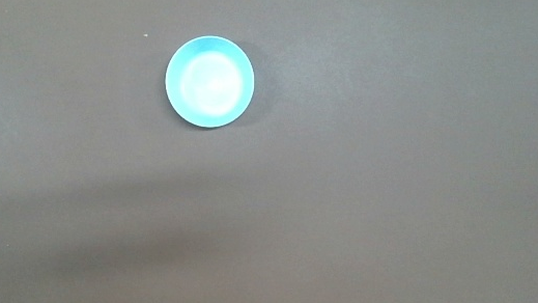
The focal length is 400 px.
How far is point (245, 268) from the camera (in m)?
0.631
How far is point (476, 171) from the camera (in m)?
0.596
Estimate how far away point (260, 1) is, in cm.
56.3
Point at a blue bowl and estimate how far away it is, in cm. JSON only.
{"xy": [209, 79], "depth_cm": 58.0}
